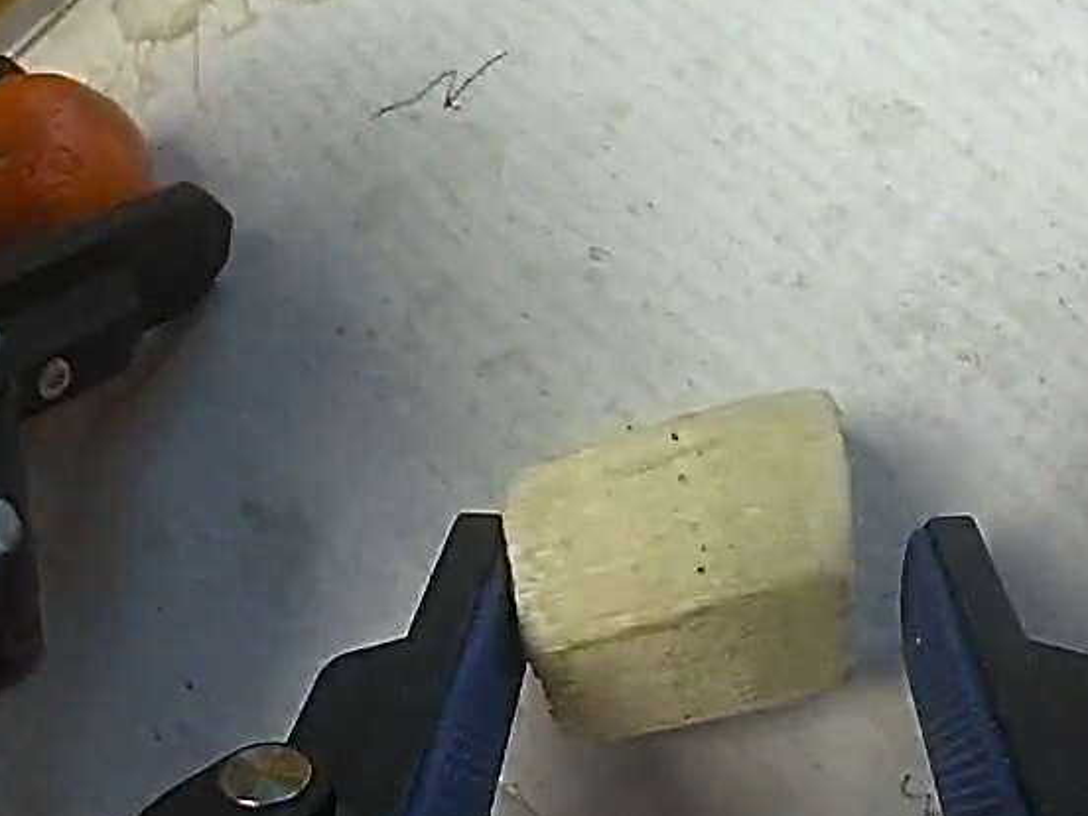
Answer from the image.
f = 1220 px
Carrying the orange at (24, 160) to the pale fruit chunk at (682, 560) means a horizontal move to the right in the frame.
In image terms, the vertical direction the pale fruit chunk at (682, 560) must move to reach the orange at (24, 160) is up.
